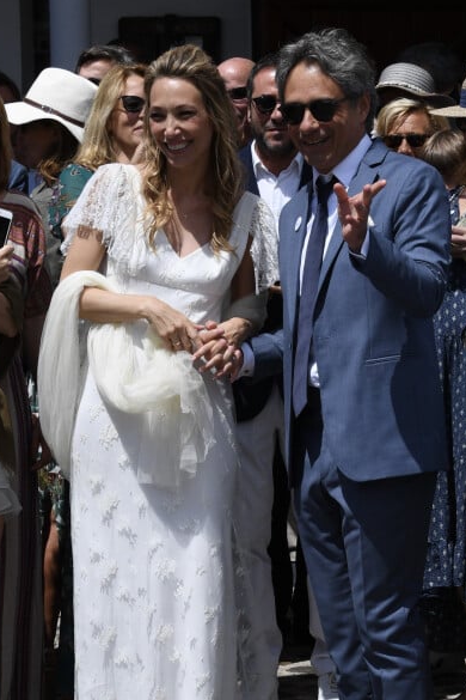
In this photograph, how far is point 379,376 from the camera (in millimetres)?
4317

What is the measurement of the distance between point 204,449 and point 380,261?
0.87 metres

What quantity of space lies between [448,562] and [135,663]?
1426 mm

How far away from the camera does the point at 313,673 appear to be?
6257 mm

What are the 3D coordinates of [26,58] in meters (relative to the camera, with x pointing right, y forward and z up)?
(-1.39, 11.47, 1.97)

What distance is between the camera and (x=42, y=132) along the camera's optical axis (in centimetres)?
655

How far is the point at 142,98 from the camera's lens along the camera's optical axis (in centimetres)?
540

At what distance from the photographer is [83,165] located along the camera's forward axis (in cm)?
545

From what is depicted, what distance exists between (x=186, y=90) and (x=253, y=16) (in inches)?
264

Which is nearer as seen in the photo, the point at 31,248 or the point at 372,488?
the point at 372,488

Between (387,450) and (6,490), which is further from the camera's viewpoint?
(6,490)

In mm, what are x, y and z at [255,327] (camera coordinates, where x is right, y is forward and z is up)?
(63, 4784, 64)

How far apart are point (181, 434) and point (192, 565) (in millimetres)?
357

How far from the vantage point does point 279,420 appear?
5425 millimetres

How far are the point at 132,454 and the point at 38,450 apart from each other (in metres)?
1.00

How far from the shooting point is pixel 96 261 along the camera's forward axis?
15.6 feet

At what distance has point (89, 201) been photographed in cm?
471

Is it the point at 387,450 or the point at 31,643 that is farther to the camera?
the point at 31,643

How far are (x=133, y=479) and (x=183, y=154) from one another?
35.4 inches

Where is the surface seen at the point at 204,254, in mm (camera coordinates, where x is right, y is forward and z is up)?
(-78, 4726, 267)

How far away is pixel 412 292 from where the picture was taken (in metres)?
4.15
